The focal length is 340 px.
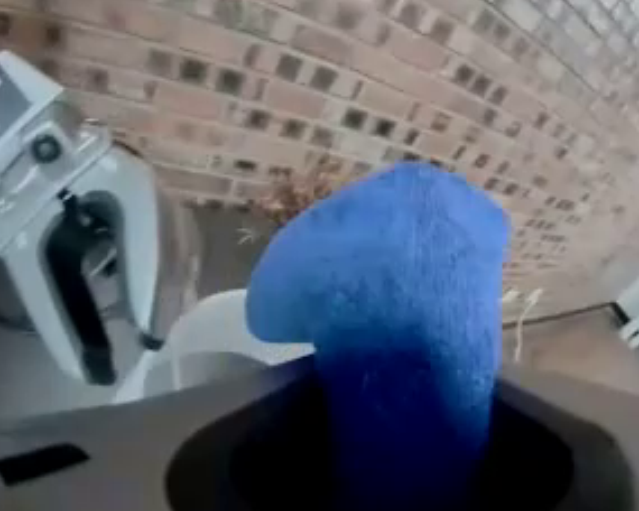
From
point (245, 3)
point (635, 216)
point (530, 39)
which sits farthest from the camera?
point (635, 216)

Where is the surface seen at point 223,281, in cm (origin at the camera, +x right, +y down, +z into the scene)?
(-18.6, 5.2, 67.0)

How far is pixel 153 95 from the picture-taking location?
56.8cm

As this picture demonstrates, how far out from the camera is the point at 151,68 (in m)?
0.53

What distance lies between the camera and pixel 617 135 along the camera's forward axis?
0.86 m

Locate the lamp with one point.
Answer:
[196,337]

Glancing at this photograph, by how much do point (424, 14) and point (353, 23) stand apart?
0.476 ft

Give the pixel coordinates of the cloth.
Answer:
(391, 292)

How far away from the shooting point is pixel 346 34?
53.1 cm

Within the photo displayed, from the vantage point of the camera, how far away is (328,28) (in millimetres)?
519

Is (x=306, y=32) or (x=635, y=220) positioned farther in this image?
(x=635, y=220)

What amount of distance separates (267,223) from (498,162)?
0.67 m

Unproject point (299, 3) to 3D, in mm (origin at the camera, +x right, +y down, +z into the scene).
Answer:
(-53, -422, 480)

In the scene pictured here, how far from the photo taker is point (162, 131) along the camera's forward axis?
2.062 feet

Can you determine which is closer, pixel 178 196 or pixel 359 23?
pixel 359 23

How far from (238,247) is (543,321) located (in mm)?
2389

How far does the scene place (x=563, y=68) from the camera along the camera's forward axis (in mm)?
627

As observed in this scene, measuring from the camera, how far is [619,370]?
6.748 ft

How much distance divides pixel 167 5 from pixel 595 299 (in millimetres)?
3272
